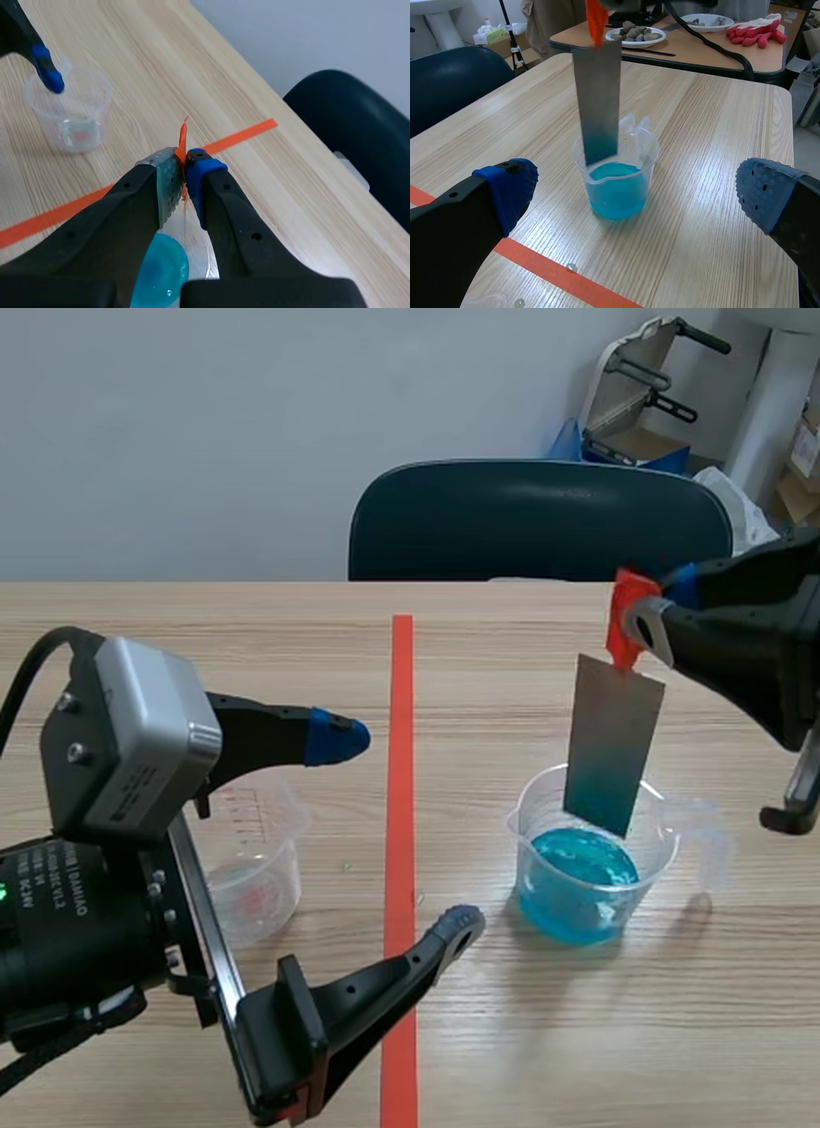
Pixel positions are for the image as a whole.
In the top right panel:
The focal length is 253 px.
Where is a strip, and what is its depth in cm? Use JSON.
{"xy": [597, 102], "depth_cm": 22.5}
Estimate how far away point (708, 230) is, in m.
0.29
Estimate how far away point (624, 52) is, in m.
0.71
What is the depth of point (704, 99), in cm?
50.9
